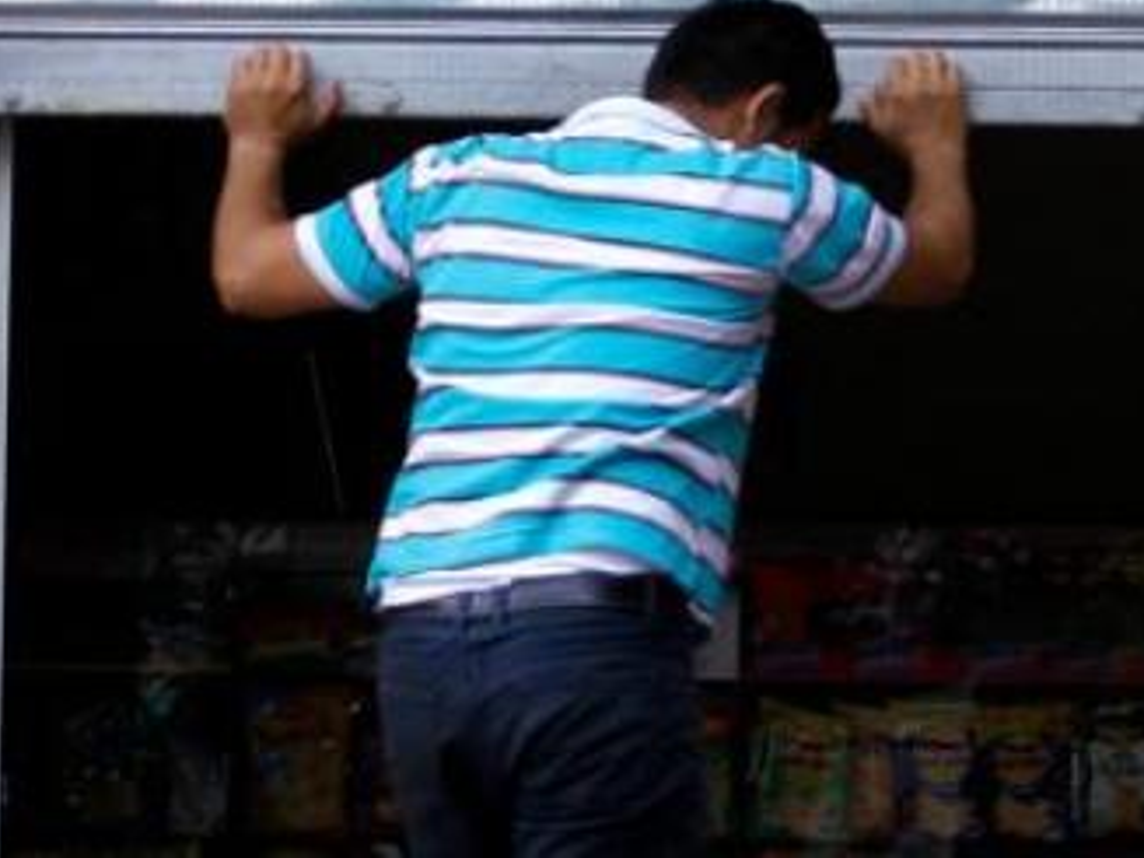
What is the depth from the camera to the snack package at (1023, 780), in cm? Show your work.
Edges: (1029, 701), (1029, 841)
True size parallel to the image plane ≈ 25.1 cm
Size in pixels = 841 − 701 = 140 px
Focal length ≈ 4320 px
Distance from the camera = focal length × true size / size in pixels = 4320 × 25.1 / 140 = 774.5 cm
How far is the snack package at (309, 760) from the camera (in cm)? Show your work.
Edges: (306, 685), (306, 835)
True size parallel to the image plane ≈ 26.8 cm
Size in pixels = 835 − 685 = 150 px
Distance from the camera = focal length × true size / size in pixels = 4320 × 26.8 / 150 = 771.8 cm
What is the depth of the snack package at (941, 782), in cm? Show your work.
Edges: (935, 696), (937, 850)
True size parallel to the image plane ≈ 27.5 cm
Size in pixels = √((937 − 935)² + (850 − 696)²) = 154 px
Distance from the camera = focal length × true size / size in pixels = 4320 × 27.5 / 154 = 771.4 cm
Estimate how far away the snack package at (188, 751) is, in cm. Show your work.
Edges: (184, 677), (198, 843)
True size parallel to the image plane ≈ 29.5 cm
Size in pixels = √((198 − 184)² + (843 − 677)²) = 167 px
Distance from the camera = focal length × true size / size in pixels = 4320 × 29.5 / 167 = 763.1 cm
